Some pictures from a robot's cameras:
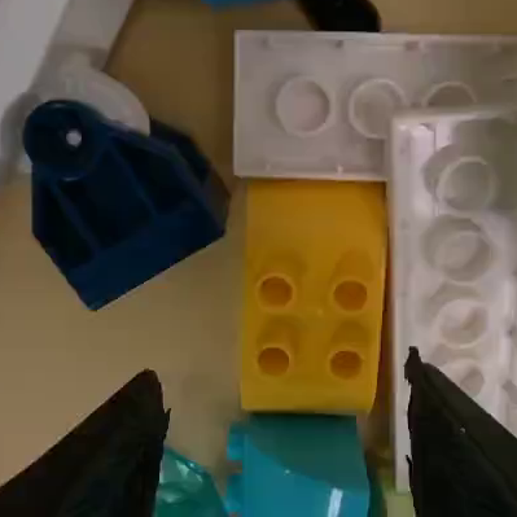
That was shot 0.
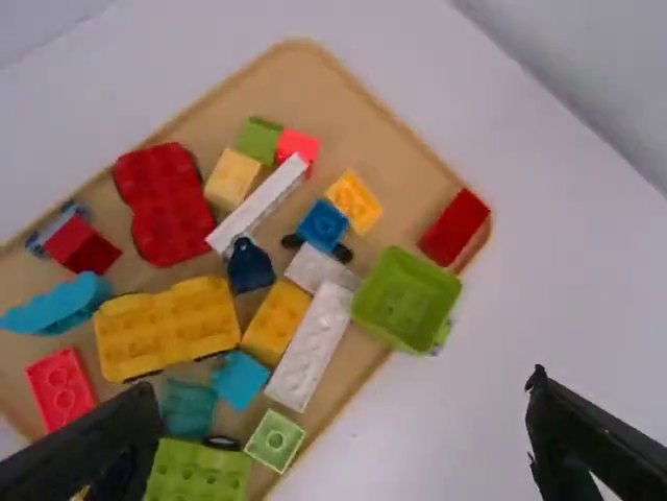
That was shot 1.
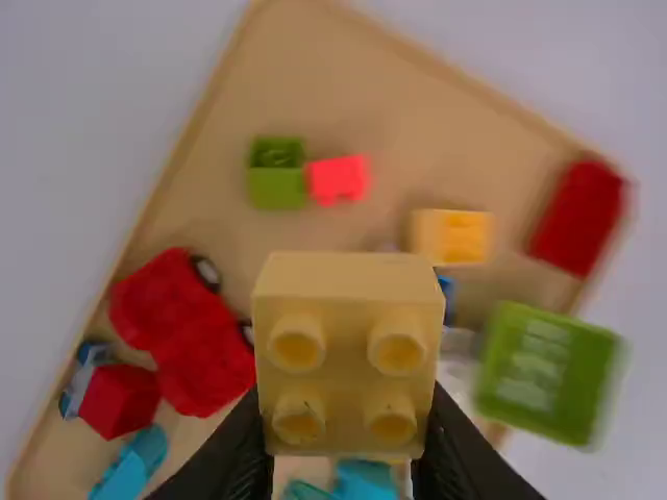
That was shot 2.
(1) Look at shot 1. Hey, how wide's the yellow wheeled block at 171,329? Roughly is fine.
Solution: About 53 mm.
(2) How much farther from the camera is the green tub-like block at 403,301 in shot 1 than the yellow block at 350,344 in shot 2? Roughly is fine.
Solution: 250 mm.
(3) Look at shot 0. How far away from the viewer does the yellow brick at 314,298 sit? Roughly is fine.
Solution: About 114 mm.
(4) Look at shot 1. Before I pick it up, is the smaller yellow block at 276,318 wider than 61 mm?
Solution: Nope.
